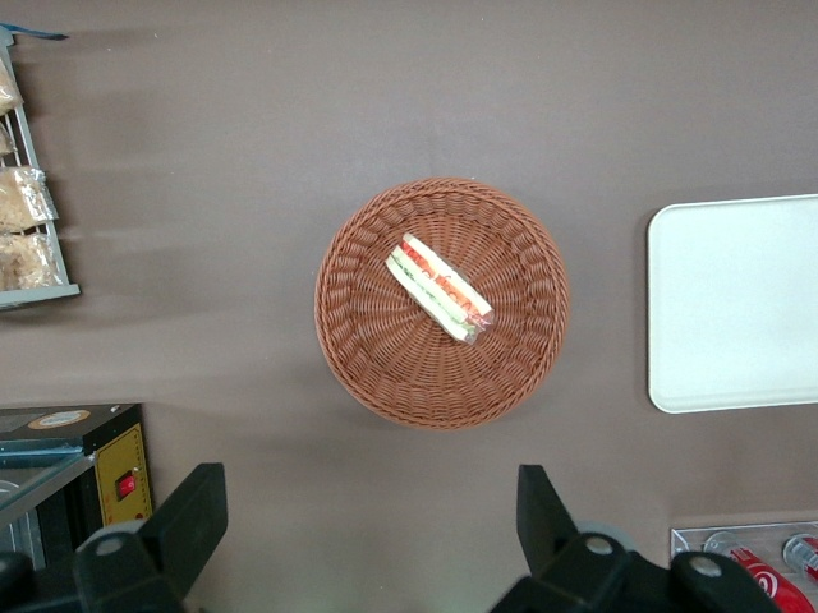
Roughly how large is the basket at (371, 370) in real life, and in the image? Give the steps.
Physical size ~ 29.0 cm
Edges: (315, 303), (568, 303)
Size in the image = 568 - 315 = 253 px
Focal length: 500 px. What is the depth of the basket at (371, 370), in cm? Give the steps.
Depth = focal length * physical size / size in the image = 500 * 29.0 / 253 = 57.3 cm
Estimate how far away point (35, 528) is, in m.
0.515
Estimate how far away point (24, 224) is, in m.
0.554
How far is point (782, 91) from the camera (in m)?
0.588
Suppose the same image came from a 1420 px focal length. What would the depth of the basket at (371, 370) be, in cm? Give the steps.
Depth = focal length * physical size / size in the image = 1420 * 29.0 / 253 = 162.8 cm
